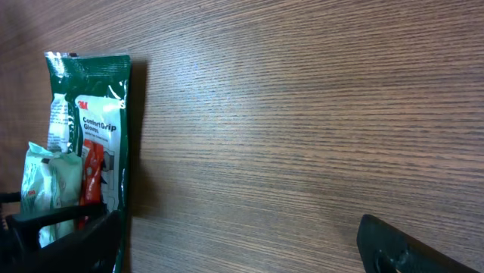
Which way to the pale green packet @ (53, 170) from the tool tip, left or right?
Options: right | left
left
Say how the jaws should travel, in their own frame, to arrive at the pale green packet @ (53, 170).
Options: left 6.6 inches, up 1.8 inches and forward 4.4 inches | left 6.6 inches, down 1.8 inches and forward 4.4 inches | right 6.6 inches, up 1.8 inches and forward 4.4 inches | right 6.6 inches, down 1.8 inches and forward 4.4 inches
left 6.6 inches, down 1.8 inches and forward 4.4 inches
